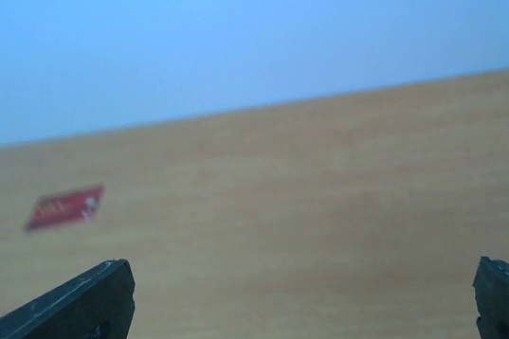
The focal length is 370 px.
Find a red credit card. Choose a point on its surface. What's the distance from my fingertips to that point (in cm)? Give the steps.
Where the fingertips would meet: at (302, 280), depth ≈ 9.5 cm
Red credit card: at (74, 205), depth ≈ 43.9 cm
Forward = object depth - fingertip depth = 43.9 - 9.5 = 34.4 cm
Right of the fingertips ≈ -26.9 cm
Down from the fingertips ≈ 3.4 cm
Distance = sqrt(forward^2 + right^2 + down^2) = sqrt(34.4^2 + (-26.9)^2 + 3.4^2) = 43.8 cm
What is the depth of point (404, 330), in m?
0.276
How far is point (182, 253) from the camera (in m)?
0.362
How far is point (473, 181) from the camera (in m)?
0.366
